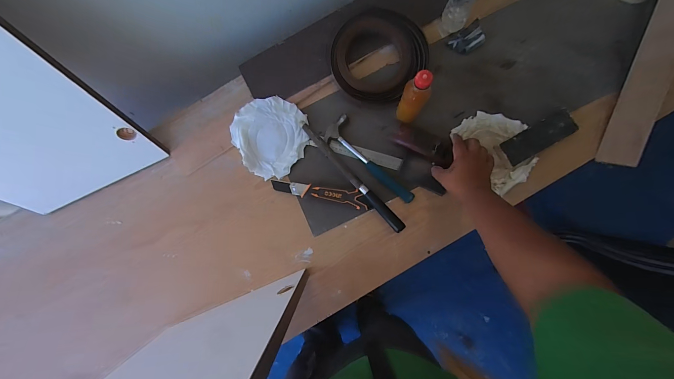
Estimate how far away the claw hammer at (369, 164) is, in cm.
64.3
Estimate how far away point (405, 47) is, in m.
0.617
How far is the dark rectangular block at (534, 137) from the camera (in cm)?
61.0
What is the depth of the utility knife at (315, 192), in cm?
64.2
